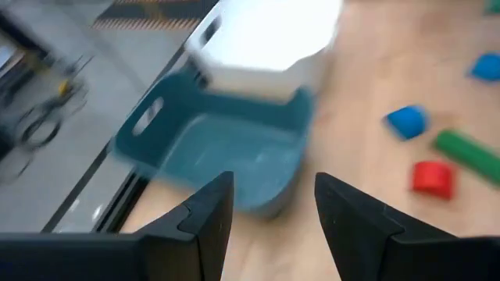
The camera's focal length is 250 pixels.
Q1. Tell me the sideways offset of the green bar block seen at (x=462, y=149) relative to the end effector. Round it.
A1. right 21 cm

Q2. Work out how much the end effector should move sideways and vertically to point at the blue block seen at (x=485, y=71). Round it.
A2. right 28 cm, up 3 cm

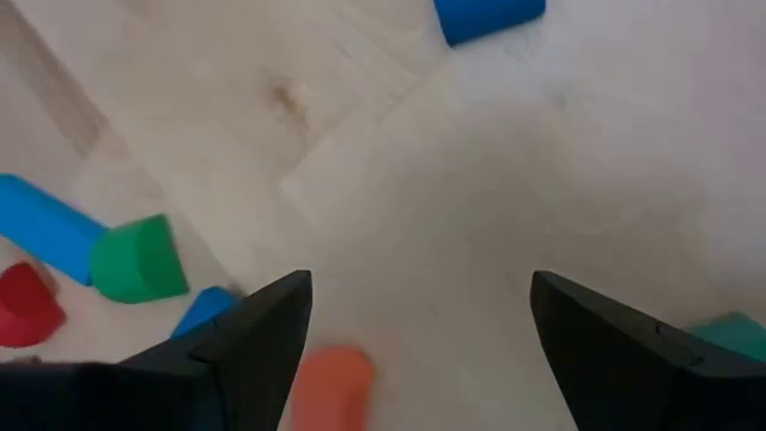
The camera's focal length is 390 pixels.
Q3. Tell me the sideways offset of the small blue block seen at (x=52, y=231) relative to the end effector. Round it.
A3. left 16 cm

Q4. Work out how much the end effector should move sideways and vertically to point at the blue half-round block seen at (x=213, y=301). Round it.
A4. left 8 cm, down 3 cm

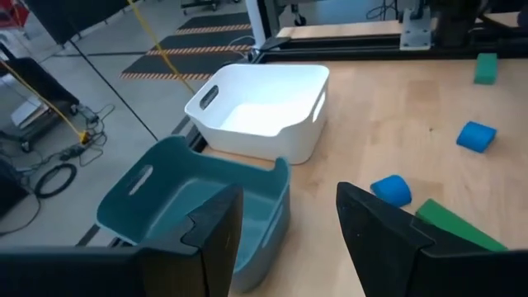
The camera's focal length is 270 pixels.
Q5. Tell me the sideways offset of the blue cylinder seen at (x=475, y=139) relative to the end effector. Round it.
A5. right 25 cm

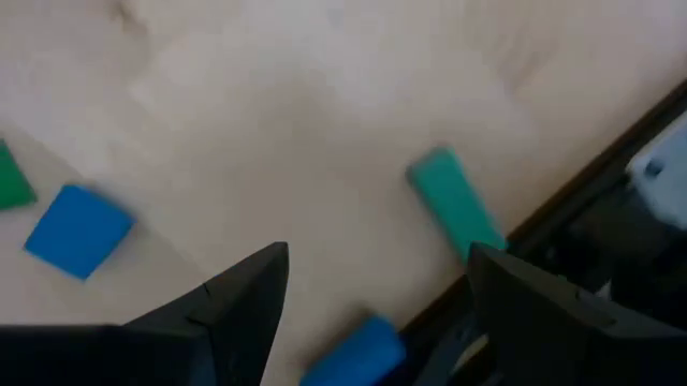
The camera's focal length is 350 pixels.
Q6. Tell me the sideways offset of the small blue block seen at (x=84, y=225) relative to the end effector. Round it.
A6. left 13 cm

